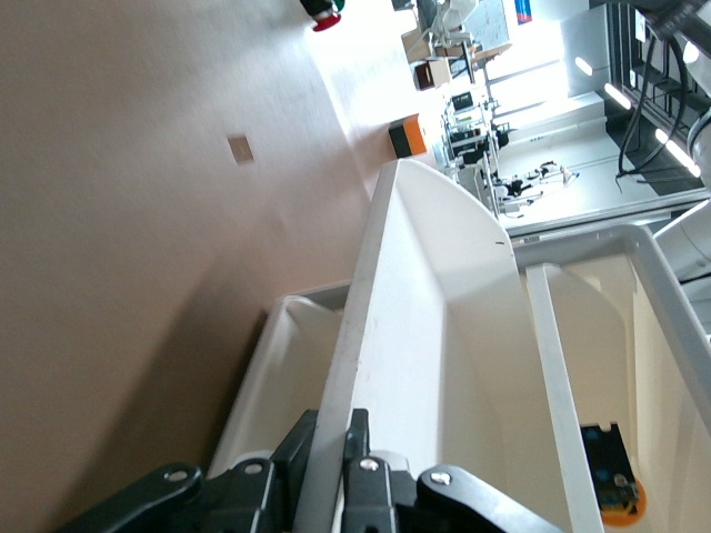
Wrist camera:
Q: Estimate the depth separation of point x=647, y=463 relative to point x=139, y=432. (in meters) No need to be exact.
A: 0.12
Q: Would you say point x=222, y=18 or point x=520, y=362 is farther from the camera?
A: point x=222, y=18
Q: Please report the distance between the lens and point x=521, y=247. (in meters) No need to be exact.
A: 0.30
